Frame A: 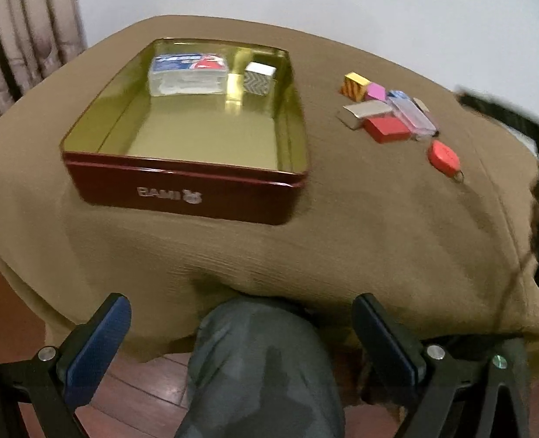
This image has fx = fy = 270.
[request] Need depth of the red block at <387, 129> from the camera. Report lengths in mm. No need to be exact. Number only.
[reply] 291
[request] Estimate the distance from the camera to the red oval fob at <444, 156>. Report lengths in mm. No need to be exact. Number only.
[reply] 284
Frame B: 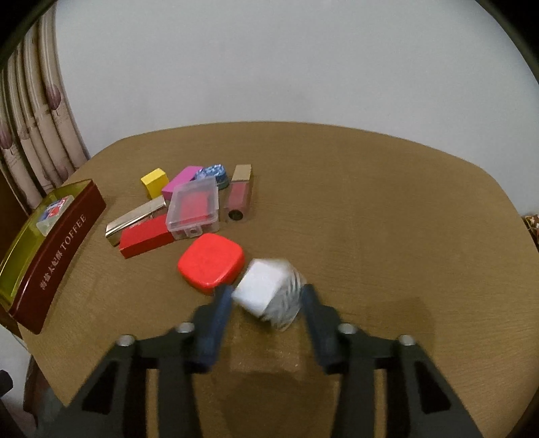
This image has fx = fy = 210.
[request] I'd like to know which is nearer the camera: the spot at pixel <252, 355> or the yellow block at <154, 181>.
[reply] spot at pixel <252, 355>
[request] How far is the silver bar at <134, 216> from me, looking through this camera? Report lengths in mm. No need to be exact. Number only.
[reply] 198
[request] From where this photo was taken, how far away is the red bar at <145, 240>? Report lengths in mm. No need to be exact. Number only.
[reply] 177
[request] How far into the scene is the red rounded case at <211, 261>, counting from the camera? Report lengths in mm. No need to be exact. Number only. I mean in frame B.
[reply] 151
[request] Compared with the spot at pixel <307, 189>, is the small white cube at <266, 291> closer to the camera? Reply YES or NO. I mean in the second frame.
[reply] YES
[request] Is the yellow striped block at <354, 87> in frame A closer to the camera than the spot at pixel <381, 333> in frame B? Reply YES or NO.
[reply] NO
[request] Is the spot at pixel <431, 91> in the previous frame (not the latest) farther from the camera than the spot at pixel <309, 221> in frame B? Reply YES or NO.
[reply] YES
